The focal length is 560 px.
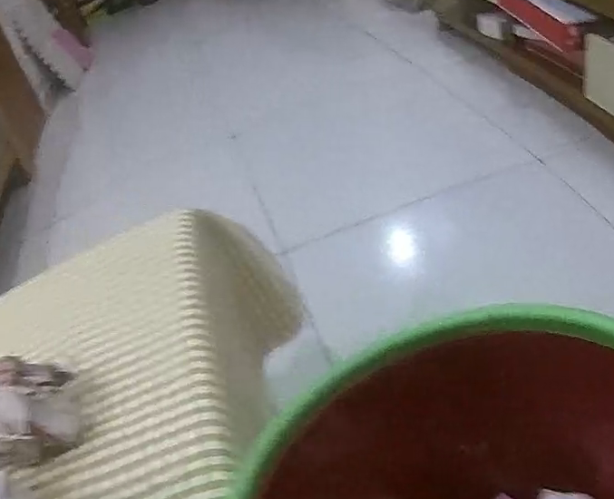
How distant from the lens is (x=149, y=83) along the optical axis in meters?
2.277

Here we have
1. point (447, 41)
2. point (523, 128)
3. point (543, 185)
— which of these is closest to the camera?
point (543, 185)

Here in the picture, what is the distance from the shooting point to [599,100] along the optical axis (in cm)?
111.8

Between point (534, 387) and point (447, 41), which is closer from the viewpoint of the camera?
point (534, 387)

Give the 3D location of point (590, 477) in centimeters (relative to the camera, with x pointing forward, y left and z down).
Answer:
(29.2, -17.7, 13.6)

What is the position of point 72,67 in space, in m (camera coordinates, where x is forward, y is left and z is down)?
(2.729, 1.264, -1.035)

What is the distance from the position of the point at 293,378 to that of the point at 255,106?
1.085 m

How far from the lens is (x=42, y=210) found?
1670 mm

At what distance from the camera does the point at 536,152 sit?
118.6 centimetres

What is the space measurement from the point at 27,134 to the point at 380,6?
5.035 feet

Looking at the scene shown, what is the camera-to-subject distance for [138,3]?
157.69 inches

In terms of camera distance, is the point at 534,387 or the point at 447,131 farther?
the point at 447,131

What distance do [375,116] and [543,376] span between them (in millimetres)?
1272

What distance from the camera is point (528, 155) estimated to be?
118.3cm

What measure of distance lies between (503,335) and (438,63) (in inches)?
61.30

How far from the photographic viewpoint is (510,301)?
884 mm

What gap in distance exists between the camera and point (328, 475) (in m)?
0.273

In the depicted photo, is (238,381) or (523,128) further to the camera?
(523,128)

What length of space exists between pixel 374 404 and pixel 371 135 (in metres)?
1.181

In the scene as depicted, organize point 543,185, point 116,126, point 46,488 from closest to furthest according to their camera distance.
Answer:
point 46,488 → point 543,185 → point 116,126

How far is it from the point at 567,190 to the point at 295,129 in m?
0.756

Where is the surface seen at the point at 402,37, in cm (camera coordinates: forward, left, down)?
(190.6, -31.7, -78.1)

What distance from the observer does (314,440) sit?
265 millimetres
